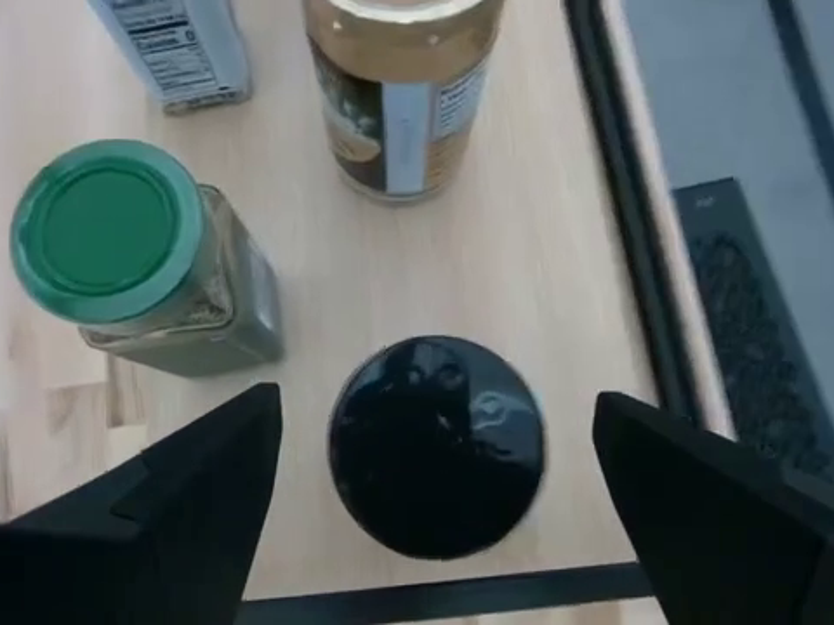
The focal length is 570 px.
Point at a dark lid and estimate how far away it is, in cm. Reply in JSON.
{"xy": [438, 427], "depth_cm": 10.9}
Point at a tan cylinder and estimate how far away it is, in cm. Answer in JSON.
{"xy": [398, 49], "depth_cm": 14.2}
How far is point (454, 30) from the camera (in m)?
0.14
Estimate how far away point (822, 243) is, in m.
1.30
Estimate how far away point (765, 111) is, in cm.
137.6
